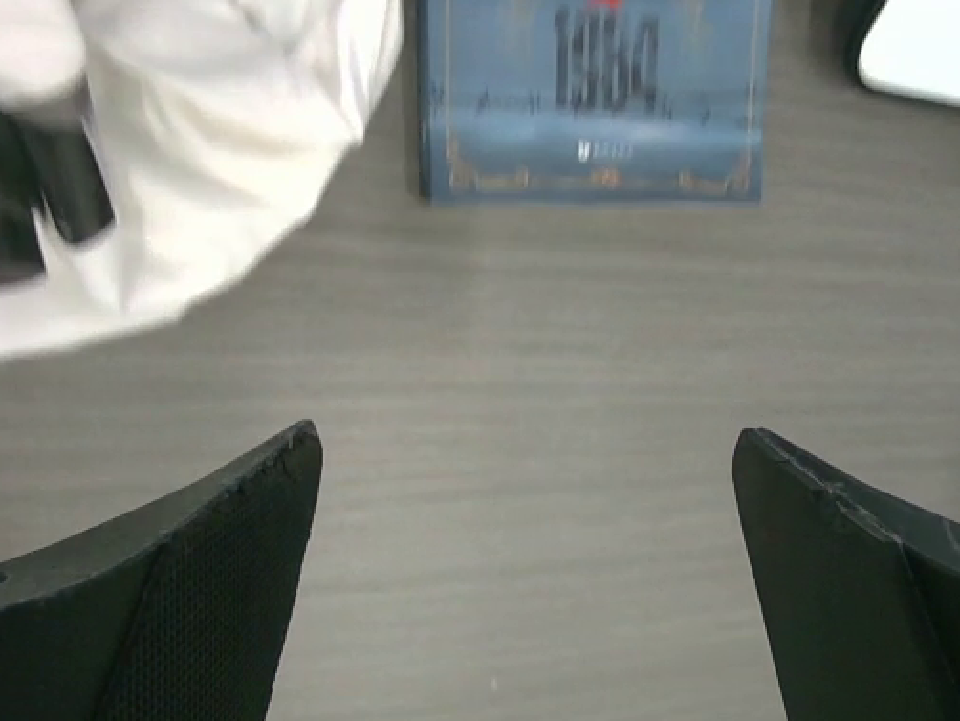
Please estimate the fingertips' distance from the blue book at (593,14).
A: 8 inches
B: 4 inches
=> A: 8 inches
